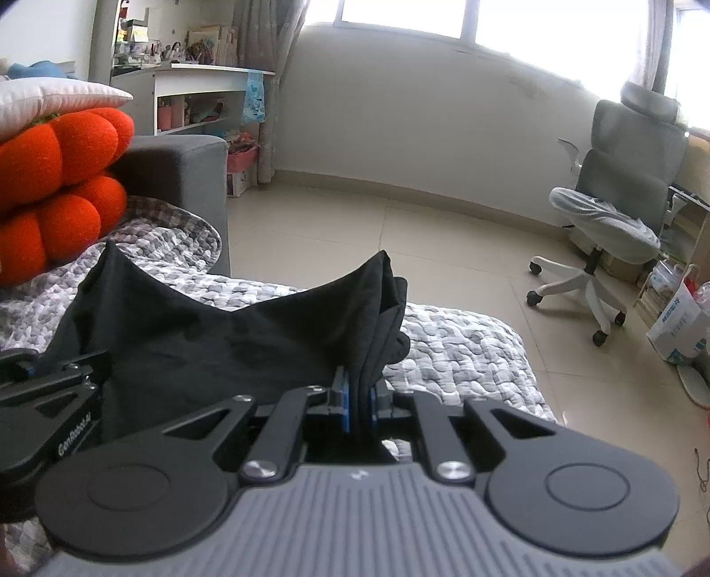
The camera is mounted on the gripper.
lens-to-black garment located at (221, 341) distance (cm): 19.1
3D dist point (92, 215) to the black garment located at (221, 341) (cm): 43.6
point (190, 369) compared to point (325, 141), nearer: point (190, 369)
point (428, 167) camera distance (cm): 188.3
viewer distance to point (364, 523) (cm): 4.2
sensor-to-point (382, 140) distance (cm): 183.9
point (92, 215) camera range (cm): 40.0
